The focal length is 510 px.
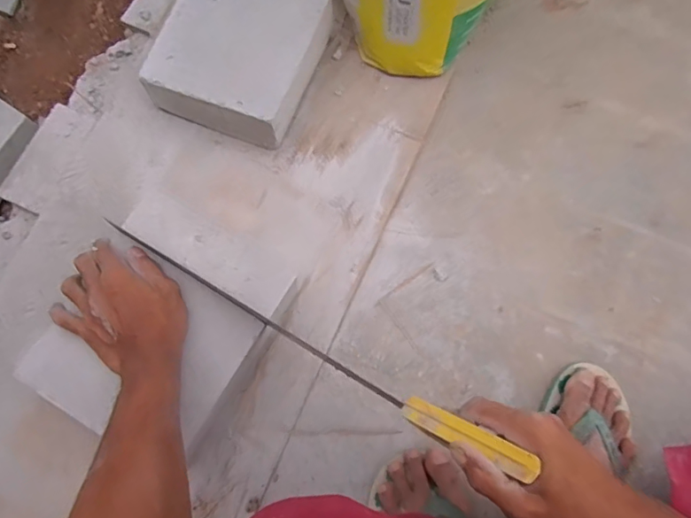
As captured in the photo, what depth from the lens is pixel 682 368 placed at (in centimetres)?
59.8

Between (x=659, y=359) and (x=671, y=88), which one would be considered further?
(x=671, y=88)

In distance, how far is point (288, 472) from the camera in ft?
1.804

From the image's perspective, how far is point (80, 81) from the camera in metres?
0.679

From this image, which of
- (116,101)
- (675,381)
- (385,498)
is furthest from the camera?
(116,101)

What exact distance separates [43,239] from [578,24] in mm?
750

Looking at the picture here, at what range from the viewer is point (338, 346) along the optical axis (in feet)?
1.963

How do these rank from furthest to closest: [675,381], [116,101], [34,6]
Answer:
1. [34,6]
2. [116,101]
3. [675,381]

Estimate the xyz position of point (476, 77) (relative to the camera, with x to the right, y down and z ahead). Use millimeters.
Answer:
(173, -242, 697)

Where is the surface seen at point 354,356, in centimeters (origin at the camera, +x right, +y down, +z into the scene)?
(1.0, 11.7, 59.9)

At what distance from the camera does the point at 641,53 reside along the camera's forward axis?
717 mm

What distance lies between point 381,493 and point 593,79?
593 millimetres

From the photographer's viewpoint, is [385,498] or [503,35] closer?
[385,498]

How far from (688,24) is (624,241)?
0.334 m

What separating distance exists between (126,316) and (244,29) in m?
0.362

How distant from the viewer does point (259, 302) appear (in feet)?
1.692

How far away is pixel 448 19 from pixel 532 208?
247 millimetres

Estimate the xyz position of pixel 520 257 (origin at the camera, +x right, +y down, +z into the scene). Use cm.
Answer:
(21.2, -0.1, 63.0)

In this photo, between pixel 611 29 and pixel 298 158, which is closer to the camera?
pixel 298 158

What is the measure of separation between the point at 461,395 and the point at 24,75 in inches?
35.34

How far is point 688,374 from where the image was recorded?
597mm

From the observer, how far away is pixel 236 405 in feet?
1.830

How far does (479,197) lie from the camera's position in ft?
2.126
